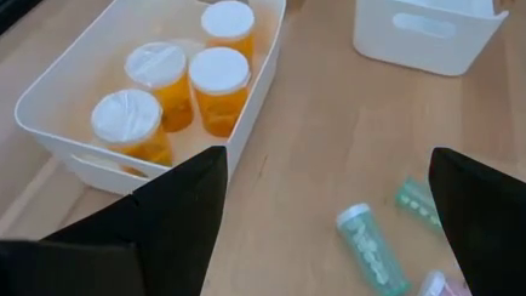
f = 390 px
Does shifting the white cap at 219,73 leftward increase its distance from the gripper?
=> yep
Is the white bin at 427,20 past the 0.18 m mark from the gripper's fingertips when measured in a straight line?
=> yep
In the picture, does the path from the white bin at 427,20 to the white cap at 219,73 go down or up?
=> down
